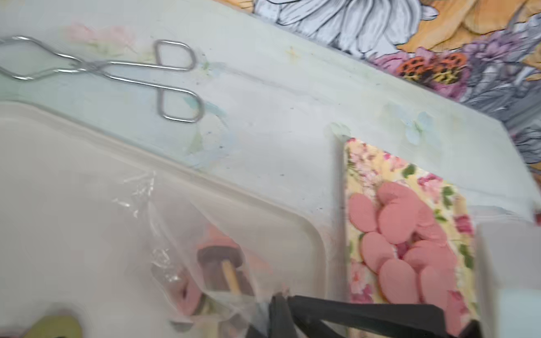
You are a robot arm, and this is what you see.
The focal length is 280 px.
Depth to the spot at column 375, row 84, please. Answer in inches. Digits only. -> 18.8
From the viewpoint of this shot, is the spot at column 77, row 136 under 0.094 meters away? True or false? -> false
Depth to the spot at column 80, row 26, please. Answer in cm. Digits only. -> 28.4
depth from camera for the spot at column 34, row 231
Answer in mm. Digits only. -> 191
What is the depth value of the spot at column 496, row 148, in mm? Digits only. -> 580
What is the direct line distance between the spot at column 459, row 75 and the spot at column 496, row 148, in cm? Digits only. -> 16.3
